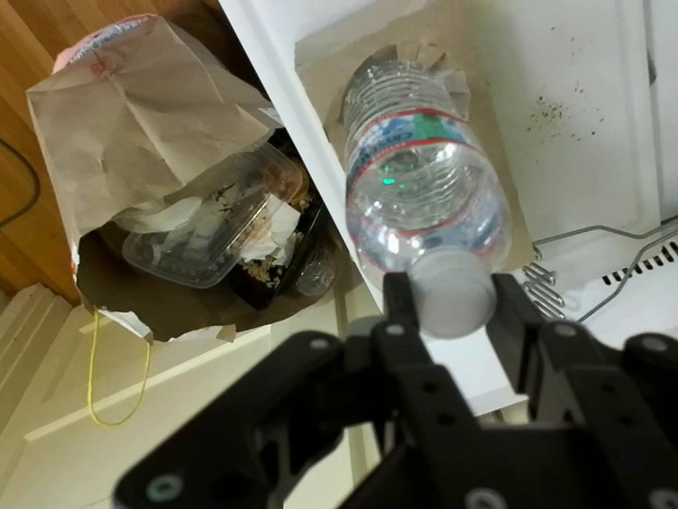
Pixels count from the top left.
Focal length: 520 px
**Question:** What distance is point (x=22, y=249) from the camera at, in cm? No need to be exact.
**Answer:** 150 cm

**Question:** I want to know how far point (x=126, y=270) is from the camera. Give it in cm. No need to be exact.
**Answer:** 64 cm

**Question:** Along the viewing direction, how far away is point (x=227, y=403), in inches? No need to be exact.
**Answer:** 4 in

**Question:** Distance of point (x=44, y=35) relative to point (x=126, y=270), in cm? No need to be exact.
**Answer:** 87 cm

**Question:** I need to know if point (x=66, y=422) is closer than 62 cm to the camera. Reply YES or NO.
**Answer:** NO

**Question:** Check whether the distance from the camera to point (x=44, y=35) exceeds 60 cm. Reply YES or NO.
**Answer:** YES

